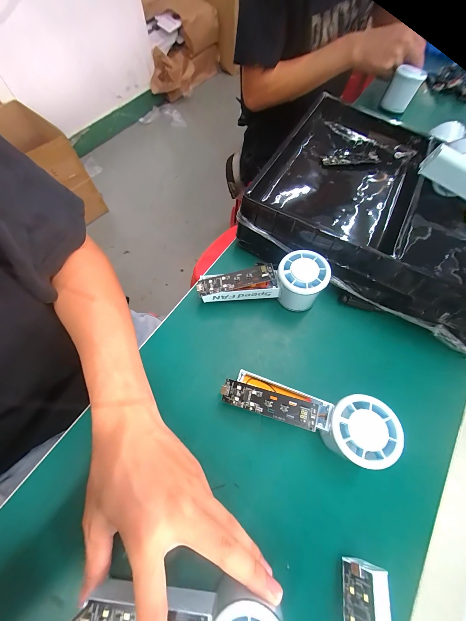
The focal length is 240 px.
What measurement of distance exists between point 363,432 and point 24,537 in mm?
317

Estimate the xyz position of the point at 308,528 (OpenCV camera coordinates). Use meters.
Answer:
(0.073, 0.211, 0.229)

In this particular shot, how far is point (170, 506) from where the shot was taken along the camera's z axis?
0.18 meters

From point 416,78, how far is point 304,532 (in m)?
0.77

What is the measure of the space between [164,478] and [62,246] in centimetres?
25.0

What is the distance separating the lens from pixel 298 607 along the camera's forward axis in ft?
0.67

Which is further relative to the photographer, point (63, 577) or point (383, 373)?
point (383, 373)

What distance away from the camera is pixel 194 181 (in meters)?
1.44

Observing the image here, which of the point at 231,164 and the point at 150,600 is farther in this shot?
the point at 231,164

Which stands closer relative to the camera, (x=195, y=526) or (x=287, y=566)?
(x=195, y=526)

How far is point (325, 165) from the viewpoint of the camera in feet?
1.20

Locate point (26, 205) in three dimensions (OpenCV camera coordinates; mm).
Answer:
(-191, -97, 218)

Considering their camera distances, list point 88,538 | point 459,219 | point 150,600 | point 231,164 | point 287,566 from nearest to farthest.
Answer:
point 150,600 < point 88,538 < point 287,566 < point 459,219 < point 231,164

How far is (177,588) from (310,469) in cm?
15.0

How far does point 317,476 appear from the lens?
0.805 ft

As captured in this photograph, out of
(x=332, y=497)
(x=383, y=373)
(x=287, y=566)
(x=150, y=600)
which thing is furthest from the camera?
(x=383, y=373)

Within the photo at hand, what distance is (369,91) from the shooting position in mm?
549

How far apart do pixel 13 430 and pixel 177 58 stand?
7.830ft

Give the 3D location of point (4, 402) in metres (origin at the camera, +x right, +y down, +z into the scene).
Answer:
(-0.259, 0.105, 0.268)

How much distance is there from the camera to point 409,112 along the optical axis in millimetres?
516

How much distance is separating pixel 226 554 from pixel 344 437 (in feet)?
0.41

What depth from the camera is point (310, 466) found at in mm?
249

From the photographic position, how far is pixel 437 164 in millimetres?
305
